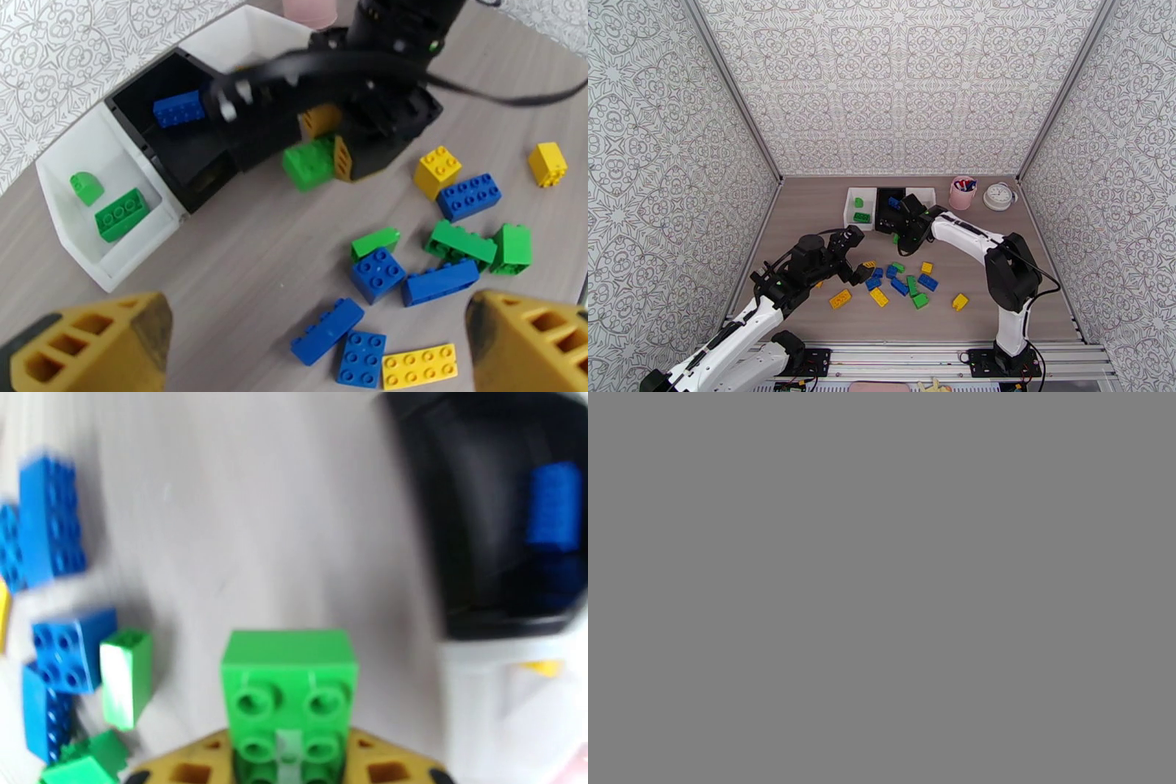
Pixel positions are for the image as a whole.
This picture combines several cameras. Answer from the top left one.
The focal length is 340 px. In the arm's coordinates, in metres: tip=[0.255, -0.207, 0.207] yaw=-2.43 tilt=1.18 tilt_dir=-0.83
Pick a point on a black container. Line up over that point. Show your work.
Black container: at (133, 110)
Where the gripper would land: (330, 362)
Offset right in the image: about -0.236 m
Offset up in the image: about 0.267 m
Image right, in the arm's axes = (cos(yaw), sin(yaw)) = (cos(-2.43), sin(-2.43)) = (-0.757, -0.653)
Image up, in the arm's axes = (-sin(yaw), cos(yaw)) = (0.653, -0.757)
Move = offset right * image right + offset up * image up = -0.236 * (-0.757, -0.653) + 0.267 * (0.653, -0.757) = (0.353, -0.048) m
New position = tip + move = (0.255, -0.207) + (0.353, -0.048) = (0.608, -0.255) m
Distance to move = sqrt(0.353^2 + (-0.048)^2) = 0.356 m
Lined up to begin with (within 0.02 m)? 0.356 >= 0.02, so no
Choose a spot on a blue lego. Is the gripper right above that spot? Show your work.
Blue lego: at (178, 108)
Where the gripper would land: (330, 362)
Offset right in the image: about -0.179 m
Offset up in the image: about 0.279 m
Image right, in the arm's axes = (cos(yaw), sin(yaw)) = (cos(-2.43), sin(-2.43)) = (-0.757, -0.653)
Image up, in the arm's axes = (-sin(yaw), cos(yaw)) = (0.653, -0.757)
Move = offset right * image right + offset up * image up = -0.179 * (-0.757, -0.653) + 0.279 * (0.653, -0.757) = (0.318, -0.094) m
New position = tip + move = (0.255, -0.207) + (0.318, -0.094) = (0.573, -0.301) m
Distance to move = sqrt(0.318^2 + (-0.094)^2) = 0.332 m
Lined up (within 0.02 m)? 0.332 >= 0.02, so no
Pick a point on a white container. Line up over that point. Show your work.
White container: at (60, 191)
Where the gripper would land: (330, 362)
Offset right in the image: about -0.305 m
Offset up in the image: about 0.143 m
Image right, in the arm's axes = (cos(yaw), sin(yaw)) = (cos(-2.43), sin(-2.43)) = (-0.757, -0.653)
Image up, in the arm's axes = (-sin(yaw), cos(yaw)) = (0.653, -0.757)
Move = offset right * image right + offset up * image up = -0.305 * (-0.757, -0.653) + 0.143 * (0.653, -0.757) = (0.324, 0.091) m
New position = tip + move = (0.255, -0.207) + (0.324, 0.091) = (0.579, -0.116) m
Distance to move = sqrt(0.324^2 + 0.091^2) = 0.337 m
Lined up to begin with (within 0.02 m)? 0.337 >= 0.02, so no
